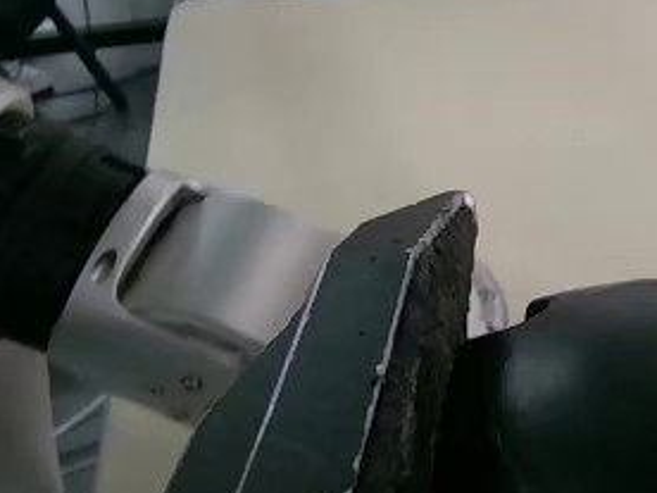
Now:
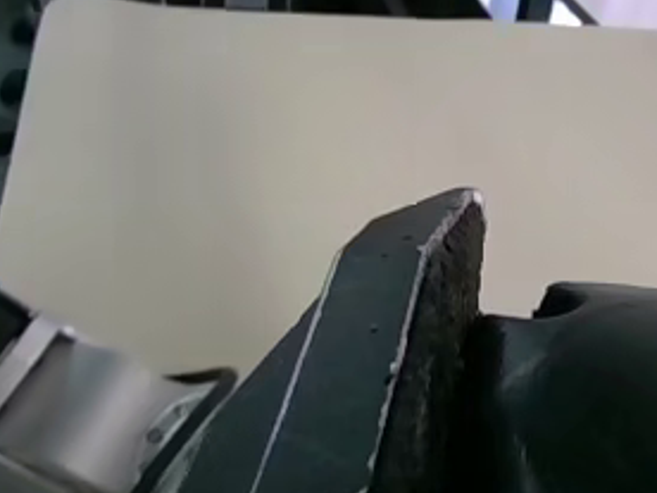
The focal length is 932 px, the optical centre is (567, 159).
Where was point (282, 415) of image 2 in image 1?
on the gripper
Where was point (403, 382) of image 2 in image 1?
on the gripper
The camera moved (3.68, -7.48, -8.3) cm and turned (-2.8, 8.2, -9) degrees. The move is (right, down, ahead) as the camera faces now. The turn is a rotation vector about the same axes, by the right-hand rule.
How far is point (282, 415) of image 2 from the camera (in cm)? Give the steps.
In image 1: it moves with the camera, so can't triangulate
Depth by eye ≈ 6.2 cm
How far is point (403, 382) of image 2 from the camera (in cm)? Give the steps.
In image 1: it moves with the camera, so can't triangulate
Depth by eye ≈ 6.6 cm
